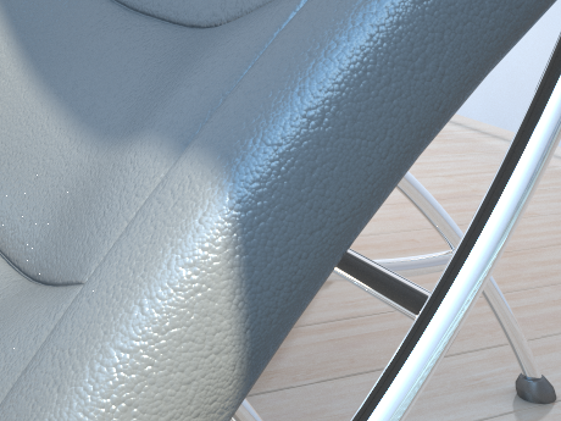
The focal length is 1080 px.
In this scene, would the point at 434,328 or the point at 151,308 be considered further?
the point at 434,328

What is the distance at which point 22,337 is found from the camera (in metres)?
0.56

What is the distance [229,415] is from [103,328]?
0.07m

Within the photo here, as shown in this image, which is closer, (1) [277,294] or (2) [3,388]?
(1) [277,294]

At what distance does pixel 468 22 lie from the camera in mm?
499

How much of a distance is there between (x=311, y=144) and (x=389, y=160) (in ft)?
0.14

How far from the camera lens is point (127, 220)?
546 mm

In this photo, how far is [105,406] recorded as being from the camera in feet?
1.56

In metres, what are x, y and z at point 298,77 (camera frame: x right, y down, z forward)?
(0.01, -0.06, 0.49)

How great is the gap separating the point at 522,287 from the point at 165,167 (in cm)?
213

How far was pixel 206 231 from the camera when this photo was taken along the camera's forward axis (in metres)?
0.48

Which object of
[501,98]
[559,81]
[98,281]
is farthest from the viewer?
[501,98]

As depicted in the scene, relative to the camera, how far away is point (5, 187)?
0.79 meters

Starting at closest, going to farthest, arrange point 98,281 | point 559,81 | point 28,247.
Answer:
point 98,281 → point 559,81 → point 28,247

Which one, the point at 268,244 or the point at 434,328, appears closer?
the point at 268,244

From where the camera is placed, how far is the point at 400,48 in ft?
1.61

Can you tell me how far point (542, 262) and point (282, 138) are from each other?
93.7 inches

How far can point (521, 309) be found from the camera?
2.42 meters

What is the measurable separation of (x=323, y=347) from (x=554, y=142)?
1.62 m

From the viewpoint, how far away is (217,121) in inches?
20.4

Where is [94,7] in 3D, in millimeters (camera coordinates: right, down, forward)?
(-145, -159, 859)

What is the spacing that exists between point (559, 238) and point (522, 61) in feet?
4.50

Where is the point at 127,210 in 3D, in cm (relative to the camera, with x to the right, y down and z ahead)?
(-8, 0, 55)
